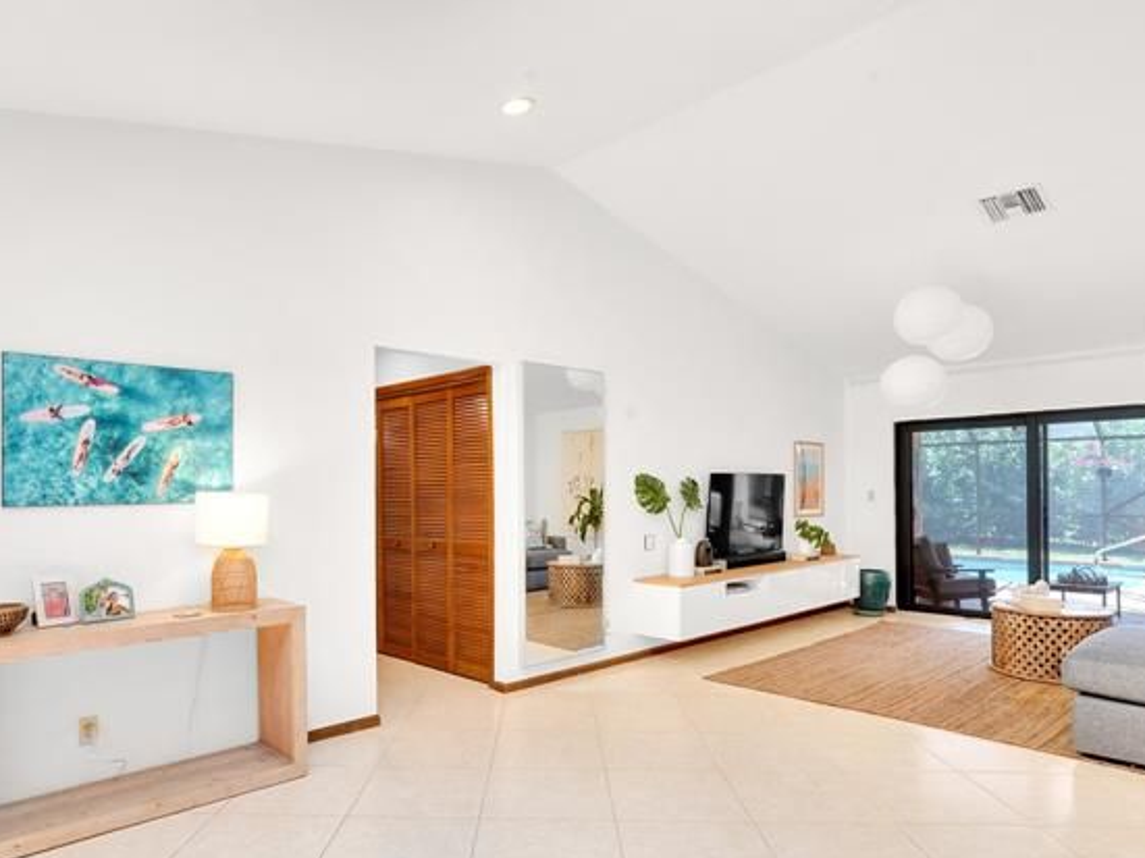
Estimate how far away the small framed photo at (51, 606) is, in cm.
300.6
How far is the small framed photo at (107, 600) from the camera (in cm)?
310.7
